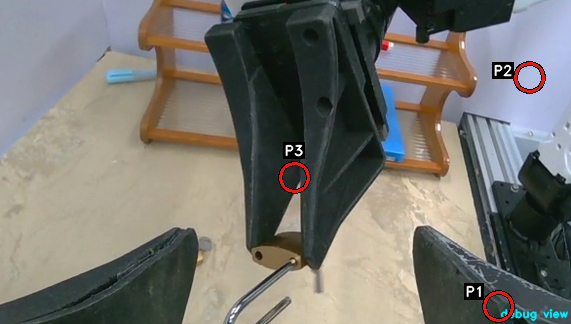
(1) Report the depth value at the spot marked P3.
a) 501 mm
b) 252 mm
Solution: b
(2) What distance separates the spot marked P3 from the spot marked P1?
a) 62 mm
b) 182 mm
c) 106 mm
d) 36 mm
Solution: b
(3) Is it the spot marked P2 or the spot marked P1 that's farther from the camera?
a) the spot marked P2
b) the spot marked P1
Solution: a
